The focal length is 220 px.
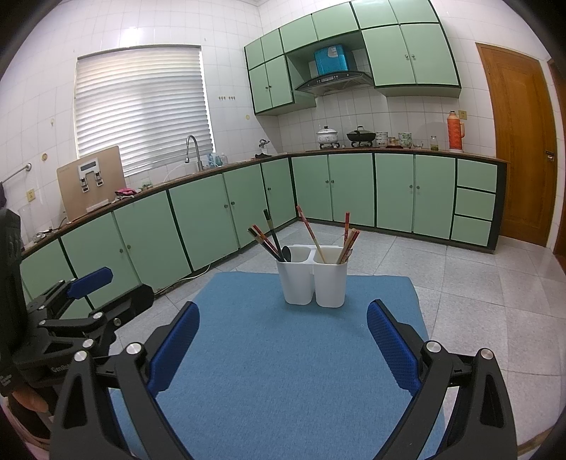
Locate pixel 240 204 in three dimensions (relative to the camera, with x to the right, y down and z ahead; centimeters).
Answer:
(-37.6, -32.2, 185.4)

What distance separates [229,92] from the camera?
2061 millimetres

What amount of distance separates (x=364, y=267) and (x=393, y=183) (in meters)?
0.790

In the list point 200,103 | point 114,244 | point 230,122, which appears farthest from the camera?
point 230,122

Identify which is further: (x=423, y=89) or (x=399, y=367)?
(x=423, y=89)

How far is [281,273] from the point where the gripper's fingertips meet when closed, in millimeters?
342

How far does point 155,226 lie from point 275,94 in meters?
1.923

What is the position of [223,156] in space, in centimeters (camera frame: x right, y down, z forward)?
(-65.4, -92.5, 217.7)

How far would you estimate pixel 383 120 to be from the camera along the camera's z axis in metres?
1.874

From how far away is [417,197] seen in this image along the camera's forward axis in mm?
1534

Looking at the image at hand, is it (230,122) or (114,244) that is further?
(230,122)

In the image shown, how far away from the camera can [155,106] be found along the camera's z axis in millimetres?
1518

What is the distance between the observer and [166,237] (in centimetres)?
141.6

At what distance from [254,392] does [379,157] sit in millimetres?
1856

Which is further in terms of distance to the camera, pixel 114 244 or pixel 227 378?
pixel 114 244

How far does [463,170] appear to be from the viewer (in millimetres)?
1164

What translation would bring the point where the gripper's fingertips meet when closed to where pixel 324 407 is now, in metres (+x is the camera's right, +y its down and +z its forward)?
(0.063, 0.218, 0.127)

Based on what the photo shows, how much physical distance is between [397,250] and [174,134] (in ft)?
7.479

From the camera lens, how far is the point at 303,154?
211.8 centimetres

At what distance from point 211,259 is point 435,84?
7.805ft

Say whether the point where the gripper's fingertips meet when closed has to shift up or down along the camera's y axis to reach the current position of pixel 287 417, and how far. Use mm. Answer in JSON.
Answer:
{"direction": "down", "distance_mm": 229}

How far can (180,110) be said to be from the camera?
172.0 centimetres

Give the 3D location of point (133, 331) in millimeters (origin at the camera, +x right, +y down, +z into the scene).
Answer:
(-977, 590, 1081)

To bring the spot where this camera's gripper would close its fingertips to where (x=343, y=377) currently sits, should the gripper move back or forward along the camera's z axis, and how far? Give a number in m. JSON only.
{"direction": "forward", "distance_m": 0.173}

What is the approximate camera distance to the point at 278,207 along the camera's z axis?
89.13 inches

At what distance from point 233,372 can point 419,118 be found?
243.5 cm

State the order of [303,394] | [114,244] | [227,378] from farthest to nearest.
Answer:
1. [114,244]
2. [227,378]
3. [303,394]
